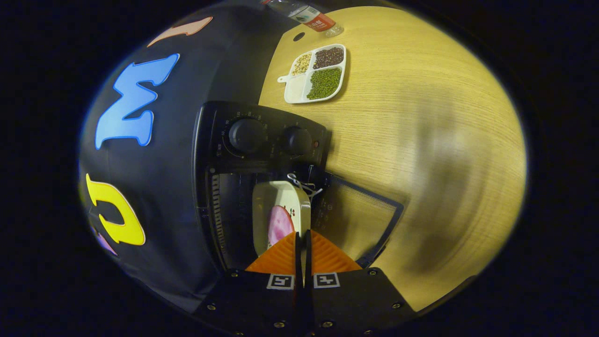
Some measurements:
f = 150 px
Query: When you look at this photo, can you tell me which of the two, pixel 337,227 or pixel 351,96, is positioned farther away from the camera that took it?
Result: It's pixel 337,227.
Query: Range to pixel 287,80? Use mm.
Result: 289 mm, roughly.
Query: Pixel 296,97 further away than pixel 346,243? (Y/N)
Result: Y
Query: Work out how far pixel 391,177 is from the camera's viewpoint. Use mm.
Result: Around 172 mm.
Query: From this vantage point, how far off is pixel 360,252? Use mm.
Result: Roughly 203 mm.
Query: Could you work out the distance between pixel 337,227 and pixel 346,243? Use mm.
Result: I get 38 mm.
